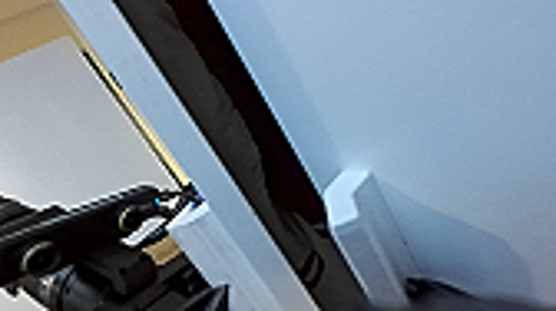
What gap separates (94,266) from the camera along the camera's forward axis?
0.552ft

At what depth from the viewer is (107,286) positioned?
169 millimetres

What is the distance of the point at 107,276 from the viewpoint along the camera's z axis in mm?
169
